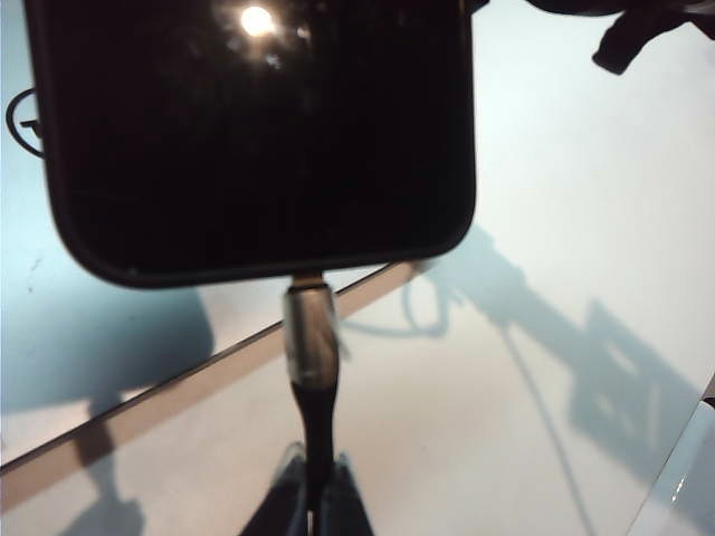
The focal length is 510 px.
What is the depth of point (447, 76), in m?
0.099
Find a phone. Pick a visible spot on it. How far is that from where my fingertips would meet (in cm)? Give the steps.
Where the fingertips would meet: at (317, 472), depth ≈ 9.5 cm
Phone: at (229, 139), depth ≈ 8.2 cm
Ahead = object depth - fingertip depth = 8.2 - 9.5 = -1.3 cm
Right of the fingertips ≈ -1.3 cm
Down from the fingertips ≈ -5.9 cm
Total distance = sqrt(ahead^2 + right^2 + down^2) = sqrt((-1.3)^2 + (-1.3)^2 + (-5.9)^2) = 6.2 cm
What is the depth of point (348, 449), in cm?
22.5
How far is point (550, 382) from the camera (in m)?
0.306
